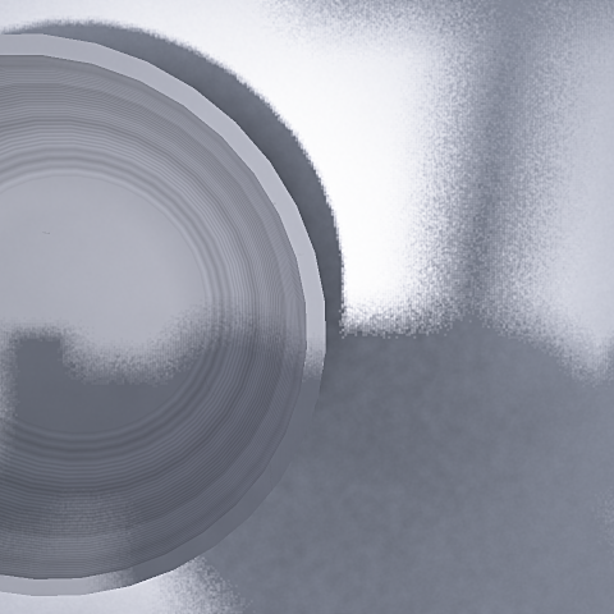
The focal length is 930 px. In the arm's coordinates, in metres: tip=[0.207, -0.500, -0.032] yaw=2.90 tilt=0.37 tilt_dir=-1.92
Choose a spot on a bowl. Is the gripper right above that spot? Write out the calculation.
Bowl: at (64, 312)
Going straight down, the gripper lands at: (296, 428)
Gap right in the image: about -0.043 m
Gap up in the image: about 0.014 m
Image right, in the arm's axes = (cos(yaw), sin(yaw)) = (cos(2.90), sin(2.90)) = (-0.971, 0.239)
Image up, in the arm's axes = (-sin(yaw), cos(yaw)) = (-0.239, -0.971)
Move = gap right * image right + gap up * image up = -0.043 * (-0.971, 0.239) + 0.014 * (-0.239, -0.971) = (0.038, -0.024) m
Target = tip + move = (0.207, -0.500) + (0.038, -0.024) = (0.245, -0.524) m
Distance to move = sqrt(0.038^2 + (-0.024)^2) = 0.045 m
Lined up (within 0.02 m)? 0.045 >= 0.02, so no
